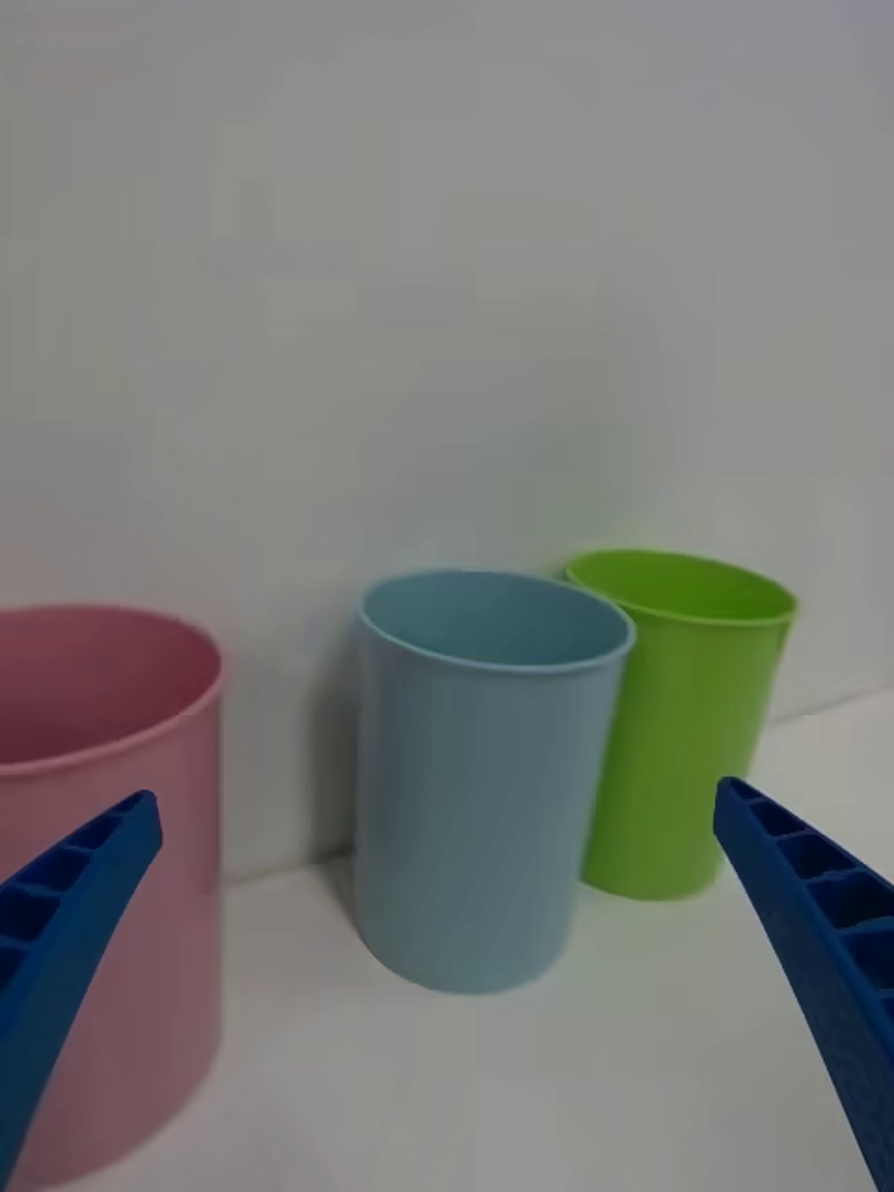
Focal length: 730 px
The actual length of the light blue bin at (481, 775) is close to 10.4 inches.
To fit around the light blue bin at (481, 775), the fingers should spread 5.5 inches.
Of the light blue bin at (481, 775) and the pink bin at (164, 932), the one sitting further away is the light blue bin.
